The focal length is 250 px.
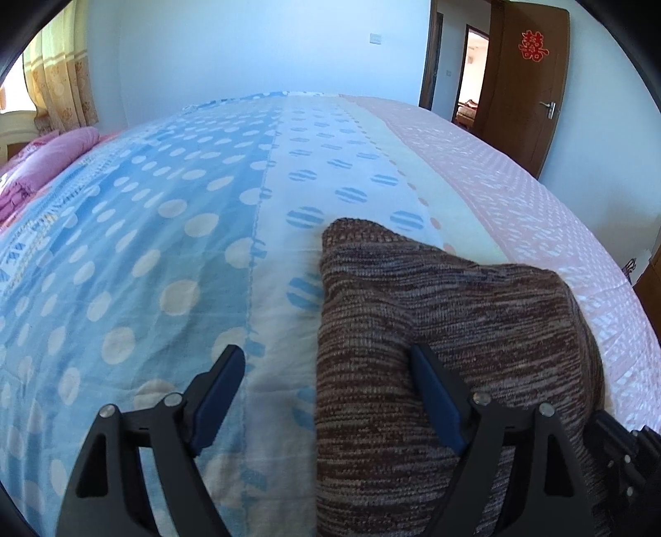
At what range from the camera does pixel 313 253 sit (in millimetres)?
170

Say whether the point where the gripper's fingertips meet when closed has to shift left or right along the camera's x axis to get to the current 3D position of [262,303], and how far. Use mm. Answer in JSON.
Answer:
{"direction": "left", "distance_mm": 35}

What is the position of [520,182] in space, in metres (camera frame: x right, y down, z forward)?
(0.365, -0.184, 0.335)

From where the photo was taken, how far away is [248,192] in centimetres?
22.1

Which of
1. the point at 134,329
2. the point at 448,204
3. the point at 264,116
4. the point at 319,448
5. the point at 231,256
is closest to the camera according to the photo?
the point at 319,448

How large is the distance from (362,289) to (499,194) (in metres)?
0.299

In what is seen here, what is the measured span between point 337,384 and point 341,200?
16.8 cm

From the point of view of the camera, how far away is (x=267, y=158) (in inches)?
11.00

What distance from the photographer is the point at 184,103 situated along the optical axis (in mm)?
1368

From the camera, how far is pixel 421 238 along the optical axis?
190mm

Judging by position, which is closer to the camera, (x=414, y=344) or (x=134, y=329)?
(x=414, y=344)

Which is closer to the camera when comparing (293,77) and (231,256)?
(231,256)

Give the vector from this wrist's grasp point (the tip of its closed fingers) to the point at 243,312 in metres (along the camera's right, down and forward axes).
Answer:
(-0.045, -0.017, 0.008)

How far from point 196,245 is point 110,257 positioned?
0.100 m

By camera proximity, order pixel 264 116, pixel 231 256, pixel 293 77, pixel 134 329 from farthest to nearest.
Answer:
pixel 293 77
pixel 264 116
pixel 231 256
pixel 134 329

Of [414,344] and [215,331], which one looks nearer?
[414,344]

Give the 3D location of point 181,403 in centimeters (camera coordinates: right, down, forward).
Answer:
(-4.6, 4.0, 6.6)

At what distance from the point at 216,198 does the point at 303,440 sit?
21.4cm

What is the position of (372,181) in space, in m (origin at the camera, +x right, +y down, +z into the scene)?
(0.051, -0.105, 0.249)

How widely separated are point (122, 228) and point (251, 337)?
20.8 cm

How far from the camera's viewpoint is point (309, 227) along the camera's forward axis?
0.188m

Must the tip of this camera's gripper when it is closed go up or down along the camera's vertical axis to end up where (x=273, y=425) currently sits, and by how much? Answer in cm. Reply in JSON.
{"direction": "down", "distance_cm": 2.8}

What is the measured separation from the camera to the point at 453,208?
0.230 metres

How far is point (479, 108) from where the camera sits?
67.24 inches

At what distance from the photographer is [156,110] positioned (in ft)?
4.364

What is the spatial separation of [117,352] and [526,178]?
2.164 feet

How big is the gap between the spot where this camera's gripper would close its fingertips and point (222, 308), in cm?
6.2
